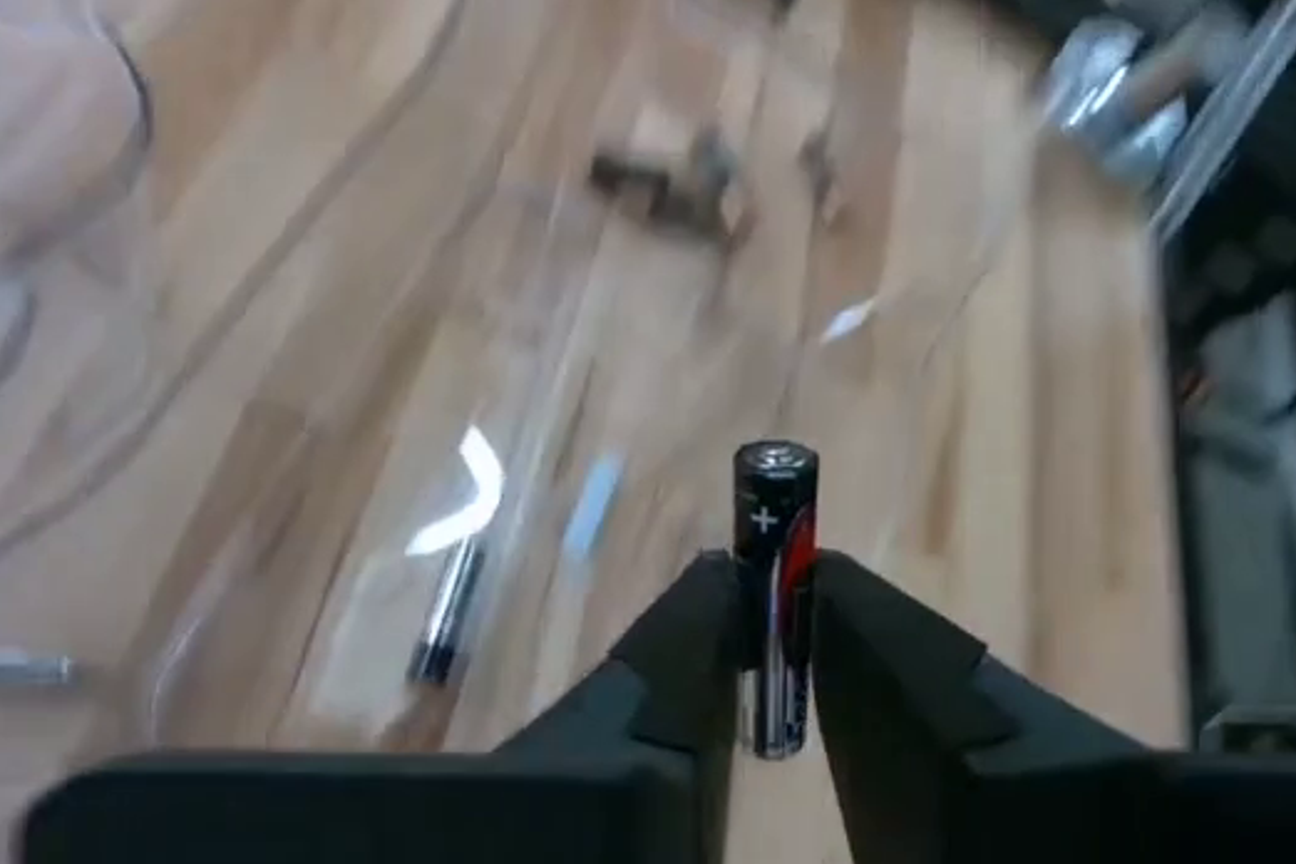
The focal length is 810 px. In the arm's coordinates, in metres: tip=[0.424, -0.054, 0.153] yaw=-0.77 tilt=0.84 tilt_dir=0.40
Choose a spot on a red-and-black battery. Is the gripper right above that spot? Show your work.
Red-and-black battery: at (775, 594)
Spot straight below the gripper: (529, 708)
Offset right in the image ≈ -0.004 m
Offset up in the image ≈ -0.002 m
Image right, in the arm's axes = (cos(yaw), sin(yaw)) = (cos(-0.77), sin(-0.77)) = (0.718, -0.696)
Image up, in the arm's axes = (-sin(yaw), cos(yaw)) = (0.696, 0.718)
Move = offset right × image right + offset up × image up = -0.004 × (0.718, -0.696) + (-0.002) × (0.696, 0.718) = (-0.004, 0.001) m
Goal = tip + move = (0.424, -0.054) + (-0.004, 0.001) = (0.420, -0.053) m
Distance to move = √((-0.004)² + 0.001²) = 0.004 m
Lined up (within 0.02 m)? 0.004 < 0.02, so yes
